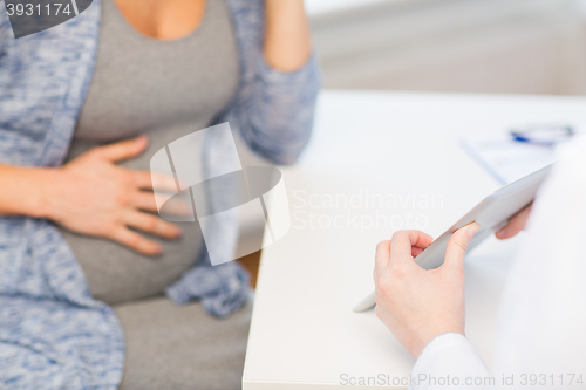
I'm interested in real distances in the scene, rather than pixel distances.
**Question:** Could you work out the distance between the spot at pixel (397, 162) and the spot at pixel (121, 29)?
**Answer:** Around 346 millimeters.

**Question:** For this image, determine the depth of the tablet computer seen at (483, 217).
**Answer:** It's roughly 682 millimeters from the lens.

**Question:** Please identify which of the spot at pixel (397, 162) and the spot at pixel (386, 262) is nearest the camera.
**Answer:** The spot at pixel (386, 262), it seems.

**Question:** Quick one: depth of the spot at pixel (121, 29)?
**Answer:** The spot at pixel (121, 29) sits about 834 millimeters away.

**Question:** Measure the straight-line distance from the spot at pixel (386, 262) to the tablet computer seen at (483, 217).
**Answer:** 96 millimeters or so.

